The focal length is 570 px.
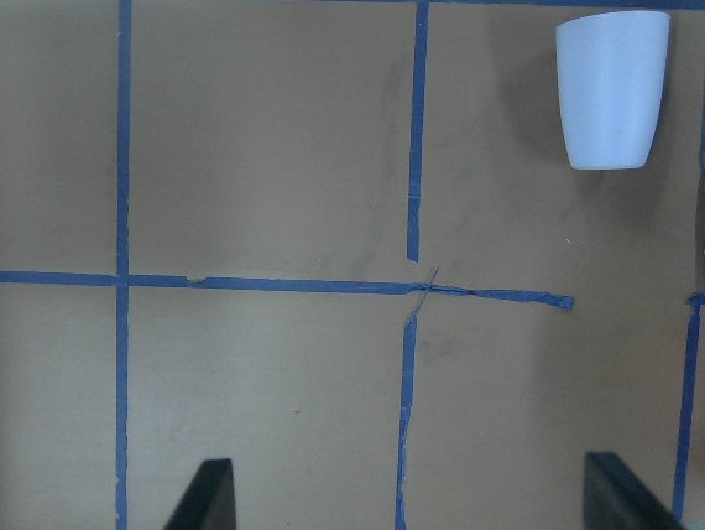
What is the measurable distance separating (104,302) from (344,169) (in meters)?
0.232

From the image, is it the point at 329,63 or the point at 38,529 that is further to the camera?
the point at 38,529

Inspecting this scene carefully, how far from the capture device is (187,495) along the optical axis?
12.6cm

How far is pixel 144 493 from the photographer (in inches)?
19.86

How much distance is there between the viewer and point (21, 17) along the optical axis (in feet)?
1.547

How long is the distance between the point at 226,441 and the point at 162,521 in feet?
0.307

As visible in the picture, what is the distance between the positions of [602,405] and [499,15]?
1.105 ft

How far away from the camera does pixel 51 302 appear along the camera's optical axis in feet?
1.614

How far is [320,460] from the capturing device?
1.632 ft

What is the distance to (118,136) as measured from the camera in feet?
1.568

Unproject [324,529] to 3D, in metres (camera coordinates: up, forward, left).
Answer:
(-0.231, 0.503, 0.024)

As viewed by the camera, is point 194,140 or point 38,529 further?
point 38,529

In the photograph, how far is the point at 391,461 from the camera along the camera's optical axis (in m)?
0.496

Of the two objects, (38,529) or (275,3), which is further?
(38,529)

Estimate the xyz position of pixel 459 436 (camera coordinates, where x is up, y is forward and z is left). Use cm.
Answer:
(-14.7, 49.3, -9.2)

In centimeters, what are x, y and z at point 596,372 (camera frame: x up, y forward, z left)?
(-9.1, 48.5, -20.7)

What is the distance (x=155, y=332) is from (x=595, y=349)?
374 mm

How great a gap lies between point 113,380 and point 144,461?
75 millimetres

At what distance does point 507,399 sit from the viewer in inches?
19.25

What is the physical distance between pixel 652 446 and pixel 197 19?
0.524 meters

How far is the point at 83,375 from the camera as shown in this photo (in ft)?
1.629
